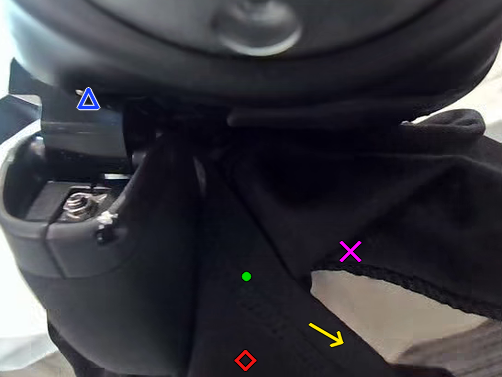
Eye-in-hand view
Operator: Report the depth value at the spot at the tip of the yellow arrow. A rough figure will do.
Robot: 63 mm
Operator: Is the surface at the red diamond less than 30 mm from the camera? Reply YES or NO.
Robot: NO
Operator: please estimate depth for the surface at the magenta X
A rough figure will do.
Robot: 84 mm
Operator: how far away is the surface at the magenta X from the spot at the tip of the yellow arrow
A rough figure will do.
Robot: 27 mm
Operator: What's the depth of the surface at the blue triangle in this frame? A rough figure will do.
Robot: 56 mm
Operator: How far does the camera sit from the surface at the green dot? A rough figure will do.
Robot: 69 mm
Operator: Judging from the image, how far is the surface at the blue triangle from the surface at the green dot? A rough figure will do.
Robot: 53 mm
